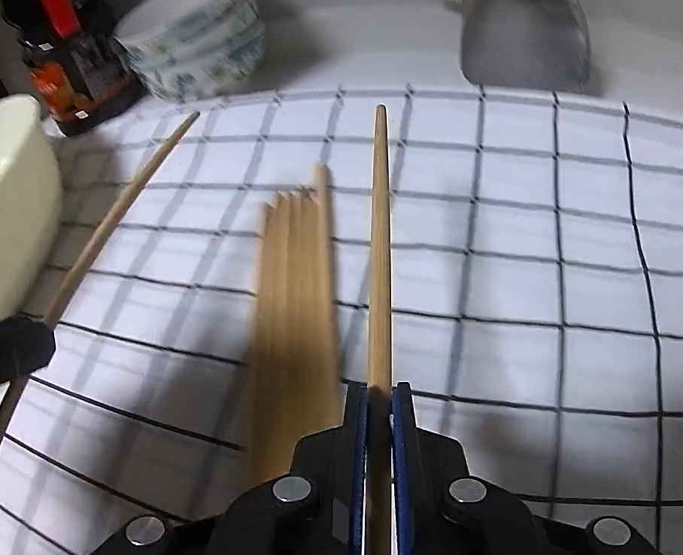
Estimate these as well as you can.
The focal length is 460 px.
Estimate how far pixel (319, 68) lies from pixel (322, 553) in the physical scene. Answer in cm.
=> 38.9 cm
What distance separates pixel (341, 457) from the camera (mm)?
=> 88 mm
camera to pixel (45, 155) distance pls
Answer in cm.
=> 27.7 cm
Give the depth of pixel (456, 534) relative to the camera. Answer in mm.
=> 69 mm
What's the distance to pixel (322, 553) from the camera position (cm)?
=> 6.5 cm
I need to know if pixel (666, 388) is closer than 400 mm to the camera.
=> yep
